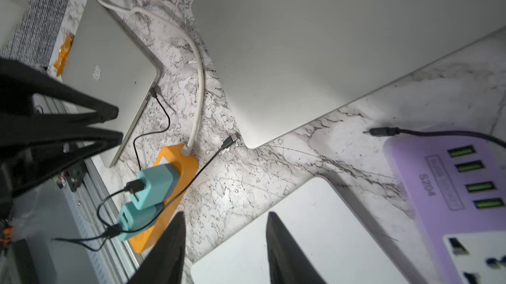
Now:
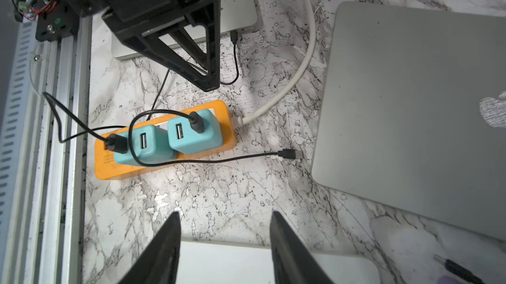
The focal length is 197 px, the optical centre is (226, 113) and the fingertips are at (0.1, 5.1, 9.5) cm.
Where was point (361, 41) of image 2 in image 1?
[218, 19]
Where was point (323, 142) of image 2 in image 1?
[238, 116]
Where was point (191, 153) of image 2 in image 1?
[166, 197]
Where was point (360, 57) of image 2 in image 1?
[225, 31]
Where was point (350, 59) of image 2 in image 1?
[220, 38]
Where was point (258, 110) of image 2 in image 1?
[193, 129]
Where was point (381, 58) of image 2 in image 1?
[238, 18]
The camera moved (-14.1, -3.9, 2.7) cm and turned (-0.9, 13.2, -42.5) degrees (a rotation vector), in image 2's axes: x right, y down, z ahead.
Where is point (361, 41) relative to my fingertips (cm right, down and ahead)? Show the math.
Same point in image 1: (218, 19)
Lens distortion: small
Without the rotation = (218, 19) rotated by (0.9, -13.2, 42.5) degrees = (244, 19)
Disparity in x = 244 − 361 = -117 px
Pixels from centre = 244 − 226 = 18 px
Depth = (focal length × move right − pixels from centre × move ahead) / disparity = (197 × (-14.1) − 18 × 2.7) / (-117) = (-2777.7 − 48.6) / (-117) = -2826.3 / (-117) = 24.2 cm
Right of the camera ≈ 16.6 cm
Down from the camera ≈ -8.3 cm
From the fingertips = (right, down, depth) − fingertips = (16.6, -8.3, 24.2) − (0.1, 5.1, 9.5) = (16.5, -13.4, 14.7) cm
Would the fingertips close on that exact spot? no
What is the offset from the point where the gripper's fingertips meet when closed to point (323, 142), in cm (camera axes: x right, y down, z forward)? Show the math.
Same point in image 1: (238, 116)
Lens distortion: small
Without the rotation = (238, 116) rotated by (0.9, -13.2, 42.5) degrees = (192, 104)
Disparity in x = 192 − 323 = -131 px
Pixels from centre = 192 − 226 = -34 px
Depth = (focal length × move right − pixels from centre × move ahead) / disparity = (197 × (-14.1) − (-34) × 2.7) / (-131) = (-2777.7 − (-91.8)) / (-131) = -2685.9 / (-131) = 20.5 cm
Right of the camera ≈ 10.1 cm
Down from the camera ≈ 2.8 cm
From the fingertips = (right, down, depth) − fingertips = (10.1, 2.8, 20.5) − (0.1, 5.1, 9.5) = (10.0, -2.3, 11.0) cm
Would the fingertips close on that exact spot? no
